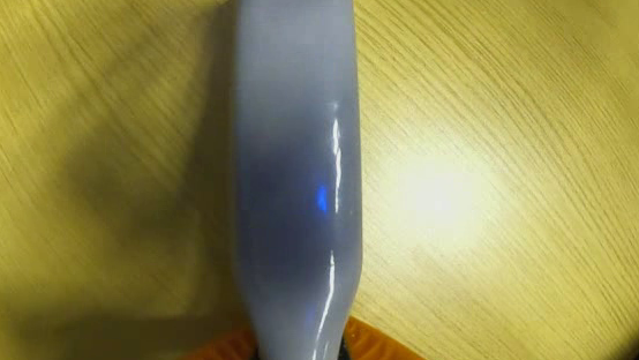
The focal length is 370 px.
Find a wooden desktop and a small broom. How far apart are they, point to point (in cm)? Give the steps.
Wooden desktop: at (28, 75), depth: about 14.6 cm
Small broom: at (295, 169), depth: about 9.6 cm
Offset in the image plane: about 14.8 cm
Depth offset = 14.6 - 9.6 = 5.0 cm
Straight-line distance = sqrt(offset in the image plane^2 + depth offset^2) = sqrt(14.8^2 + 5.0^2) = 15.6 cm
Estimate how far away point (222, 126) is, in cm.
15.2
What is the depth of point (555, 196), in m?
0.162
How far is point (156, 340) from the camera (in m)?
0.147
